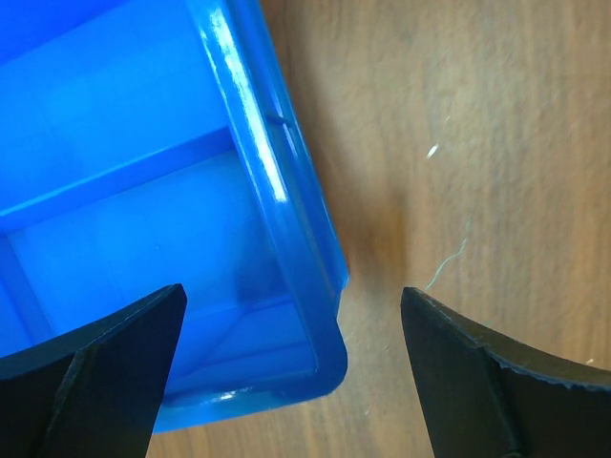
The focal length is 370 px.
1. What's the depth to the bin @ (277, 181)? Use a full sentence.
The bin @ (277, 181) has a depth from the camera of 11.0 centimeters.
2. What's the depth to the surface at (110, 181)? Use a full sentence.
The surface at (110, 181) has a depth from the camera of 18.3 centimeters.
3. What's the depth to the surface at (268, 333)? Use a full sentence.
The surface at (268, 333) has a depth from the camera of 16.1 centimeters.
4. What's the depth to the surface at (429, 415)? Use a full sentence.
The surface at (429, 415) has a depth from the camera of 11.4 centimeters.
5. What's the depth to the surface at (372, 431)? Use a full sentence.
The surface at (372, 431) has a depth from the camera of 21.2 centimeters.
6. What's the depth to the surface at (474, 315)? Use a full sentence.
The surface at (474, 315) has a depth from the camera of 18.9 centimeters.
